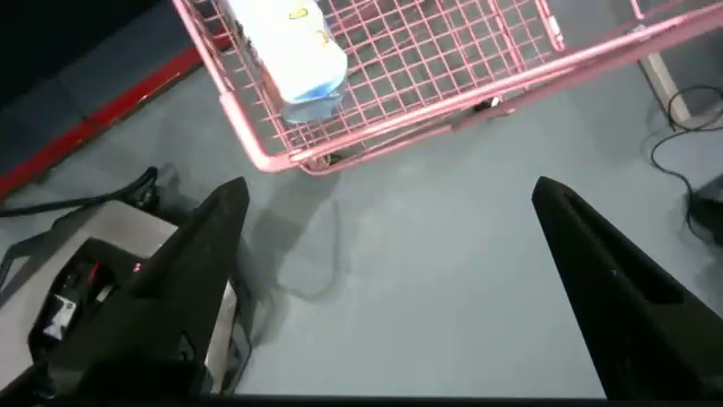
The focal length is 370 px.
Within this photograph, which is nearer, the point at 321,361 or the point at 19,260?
the point at 19,260

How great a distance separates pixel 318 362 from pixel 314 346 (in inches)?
1.98

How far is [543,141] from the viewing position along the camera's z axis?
1.01m

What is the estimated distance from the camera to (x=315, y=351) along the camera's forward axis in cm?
108.6

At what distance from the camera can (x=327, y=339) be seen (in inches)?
42.57

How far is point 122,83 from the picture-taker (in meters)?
0.92

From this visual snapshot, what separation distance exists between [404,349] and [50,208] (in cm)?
107.2

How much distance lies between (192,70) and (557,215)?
107.9cm

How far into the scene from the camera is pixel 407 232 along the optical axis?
1040 millimetres

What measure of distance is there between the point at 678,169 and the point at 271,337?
1.25m

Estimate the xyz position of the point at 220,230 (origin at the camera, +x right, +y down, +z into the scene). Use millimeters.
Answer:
(-35, 6, 96)

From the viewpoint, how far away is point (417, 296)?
3.505ft

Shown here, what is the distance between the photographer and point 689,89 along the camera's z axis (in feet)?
3.28

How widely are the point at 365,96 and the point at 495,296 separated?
67.7 cm

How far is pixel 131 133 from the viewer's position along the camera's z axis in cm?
101.6

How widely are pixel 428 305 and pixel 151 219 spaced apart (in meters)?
0.75

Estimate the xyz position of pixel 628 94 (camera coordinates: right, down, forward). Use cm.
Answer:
(74.6, -31.0, 100.1)

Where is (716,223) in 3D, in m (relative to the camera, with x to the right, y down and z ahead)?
(0.988, 0.041, 1.006)

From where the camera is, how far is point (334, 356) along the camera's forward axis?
1.09m

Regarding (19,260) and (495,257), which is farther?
(495,257)
